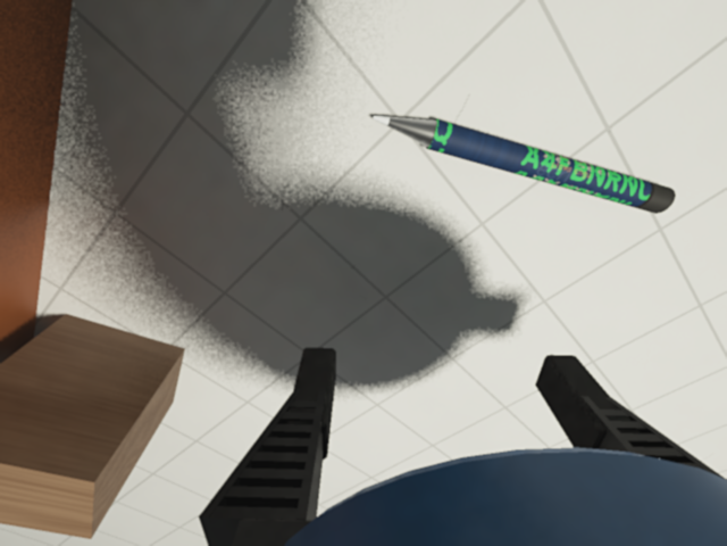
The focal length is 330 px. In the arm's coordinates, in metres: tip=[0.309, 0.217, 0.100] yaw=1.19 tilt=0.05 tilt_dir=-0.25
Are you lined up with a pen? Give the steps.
Pen: pixel (533, 163)
Where the gripper would land: (423, 313)
Gap right in the image ≈ 0.023 m
Gap up in the image ≈ 0.060 m
Image right, in the arm's axes = (cos(yaw), sin(yaw)) = (cos(1.19), sin(1.19)) = (0.372, 0.928)
Image up, in the arm's axes = (-sin(yaw), cos(yaw)) = (-0.928, 0.372)
Move = gap right × image right + gap up × image up = 0.023 × (0.372, 0.928) + 0.060 × (-0.928, 0.372) = (-0.047, 0.044) m
Target = tip + move = (0.309, 0.217) + (-0.047, 0.044) = (0.262, 0.261) m
Length of the move = √((-0.047)² + 0.044²) = 0.064 m
Lined up (within 0.02 m)? 0.064 ≥ 0.02, so no
